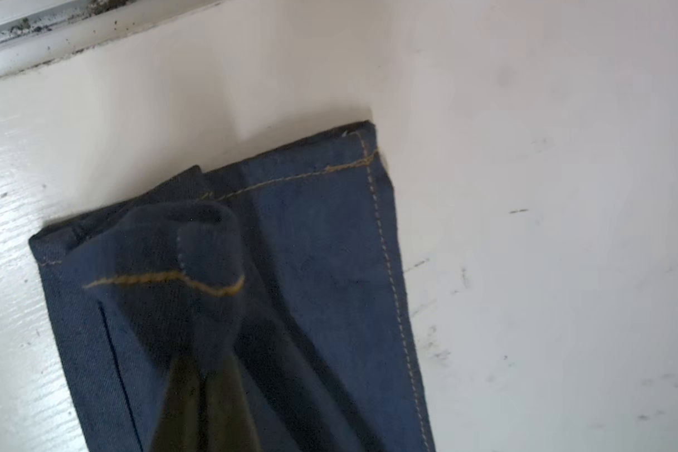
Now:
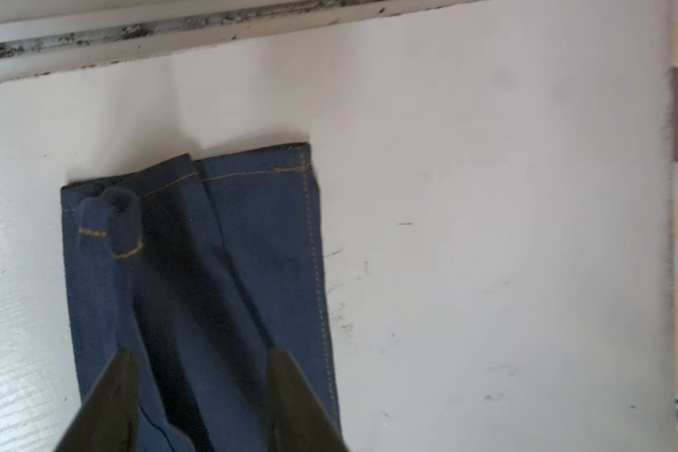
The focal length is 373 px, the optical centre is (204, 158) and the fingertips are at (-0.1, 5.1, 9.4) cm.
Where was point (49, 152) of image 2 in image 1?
[10, 189]
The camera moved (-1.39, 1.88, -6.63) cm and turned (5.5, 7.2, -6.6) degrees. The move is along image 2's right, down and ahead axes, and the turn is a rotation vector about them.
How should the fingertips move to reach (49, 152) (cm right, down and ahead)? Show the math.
In image 1: (10, 189)
Lens distortion: small
Corrected for the turn = (10, 189) rotated by (-5.5, -7.2, 6.6) degrees = (-61, 202)
Disparity in x = -61 - 49 = -110 px
Pixels from centre = -61 - 204 = -265 px
Depth = (focal length × move right - pixels from centre × move ahead) / disparity = (373 × (-1.39) - (-265) × (-6.63)) / (-110) = (-518.47 - 1756.95) / (-110) = -2275.42 / (-110) = 20.7 cm
Right of the camera = (x - centre x) × depth / focal length = (49 - 204) × 20.7 / 373 = -8.6 cm
Down from the camera = (y - centre y) × depth / focal length = (152 - 158) × 20.7 / 373 = -0.3 cm
From the fingertips = (right, down, depth) - fingertips = (-8.6, -0.3, 20.7) - (-0.1, 5.1, 9.4) = (-8.5, -5.4, 11.3) cm
Is that point where the fingertips would close? no
